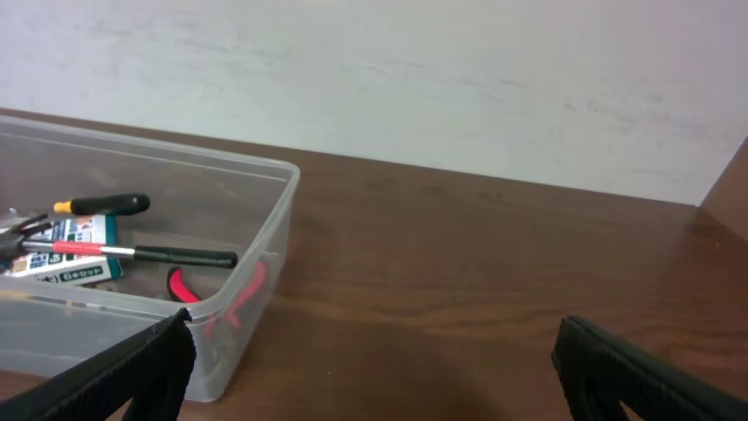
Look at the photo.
how far is the box near x=219, y=192 away from the gripper tips
[A] 3.9 inches [B] 20.9 inches [C] 6.9 inches [D] 12.0 inches
-> [D] 12.0 inches
